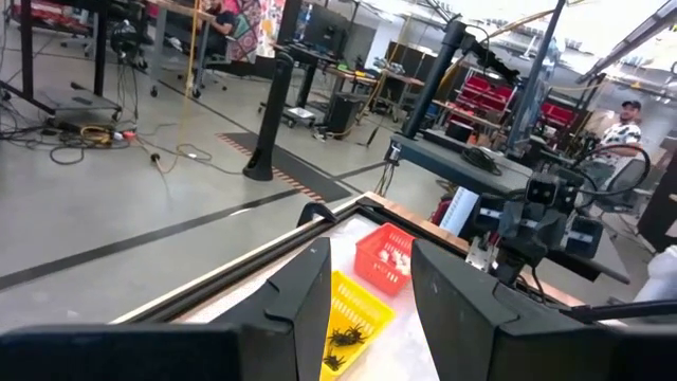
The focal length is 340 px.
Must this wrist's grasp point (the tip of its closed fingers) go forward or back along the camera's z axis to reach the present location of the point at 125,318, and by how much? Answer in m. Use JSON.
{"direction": "forward", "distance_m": 0.279}

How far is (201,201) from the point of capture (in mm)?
2341

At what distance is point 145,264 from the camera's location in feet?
5.461

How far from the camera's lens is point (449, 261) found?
0.086 m

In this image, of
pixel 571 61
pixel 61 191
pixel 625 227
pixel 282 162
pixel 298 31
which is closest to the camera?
pixel 61 191

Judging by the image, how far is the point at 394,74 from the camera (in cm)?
511.8

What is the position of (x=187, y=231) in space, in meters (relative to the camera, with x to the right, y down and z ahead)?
(-0.901, 0.217, 2.004)

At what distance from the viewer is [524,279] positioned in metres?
0.759

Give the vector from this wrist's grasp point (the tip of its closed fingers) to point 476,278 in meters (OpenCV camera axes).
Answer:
(0.020, 0.000, -0.033)

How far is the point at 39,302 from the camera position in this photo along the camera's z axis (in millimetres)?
1315

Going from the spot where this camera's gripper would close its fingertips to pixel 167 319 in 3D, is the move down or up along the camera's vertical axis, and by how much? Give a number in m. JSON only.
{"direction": "down", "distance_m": 0.132}

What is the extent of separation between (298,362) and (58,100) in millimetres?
3695

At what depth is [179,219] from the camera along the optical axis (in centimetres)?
208.4

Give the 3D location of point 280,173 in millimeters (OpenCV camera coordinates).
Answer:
(-569, -198, 3224)

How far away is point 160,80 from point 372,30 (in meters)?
2.996

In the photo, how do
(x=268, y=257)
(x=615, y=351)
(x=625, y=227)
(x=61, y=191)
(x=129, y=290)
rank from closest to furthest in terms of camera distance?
(x=615, y=351), (x=268, y=257), (x=129, y=290), (x=61, y=191), (x=625, y=227)

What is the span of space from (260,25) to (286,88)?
2.458 m

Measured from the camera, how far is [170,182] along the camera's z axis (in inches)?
95.70

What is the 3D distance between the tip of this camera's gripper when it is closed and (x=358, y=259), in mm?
517

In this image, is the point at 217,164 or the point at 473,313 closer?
the point at 473,313

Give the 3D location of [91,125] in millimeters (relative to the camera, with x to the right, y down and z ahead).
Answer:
(-1980, -544, 2688)

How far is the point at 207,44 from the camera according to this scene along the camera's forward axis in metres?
4.445

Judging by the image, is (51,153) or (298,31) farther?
(298,31)

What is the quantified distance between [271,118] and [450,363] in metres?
2.877

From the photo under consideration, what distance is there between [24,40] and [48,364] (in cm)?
353.5

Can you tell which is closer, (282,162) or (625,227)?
(282,162)

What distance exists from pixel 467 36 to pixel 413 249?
1171mm
